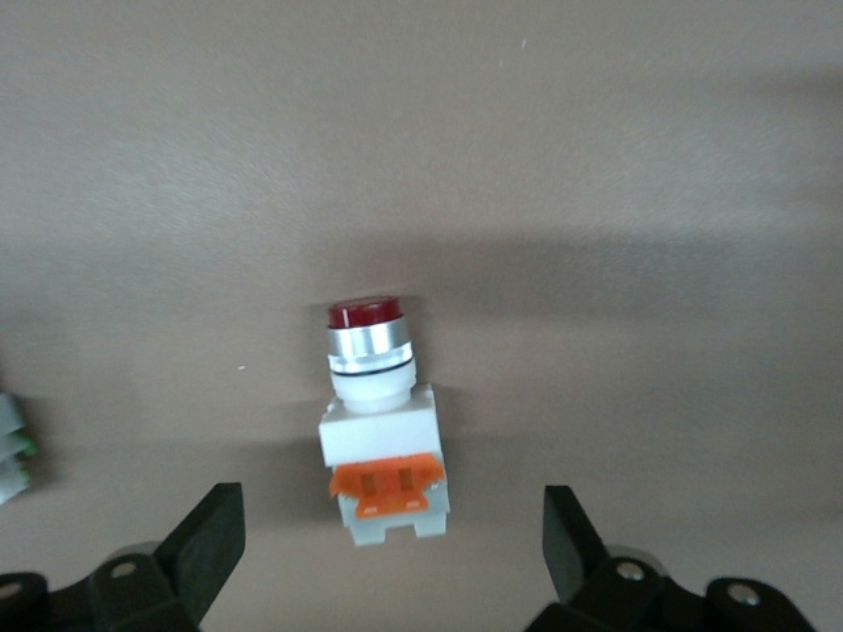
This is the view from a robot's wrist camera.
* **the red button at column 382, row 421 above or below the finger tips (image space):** Above
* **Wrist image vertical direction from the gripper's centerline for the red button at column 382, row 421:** Up
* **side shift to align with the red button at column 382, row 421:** Left 3 mm
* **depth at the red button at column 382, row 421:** 162 mm
